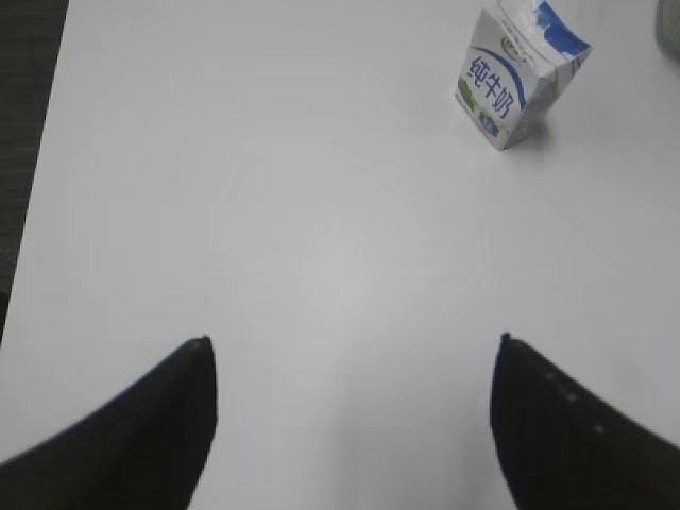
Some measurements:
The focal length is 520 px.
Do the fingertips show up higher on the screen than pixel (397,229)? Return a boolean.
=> False.
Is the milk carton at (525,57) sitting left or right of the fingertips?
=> Right.
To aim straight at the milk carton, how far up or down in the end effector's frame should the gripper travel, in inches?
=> Up 2.4 in.
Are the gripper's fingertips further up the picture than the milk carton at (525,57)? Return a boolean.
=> False.
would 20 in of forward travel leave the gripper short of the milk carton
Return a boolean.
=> False
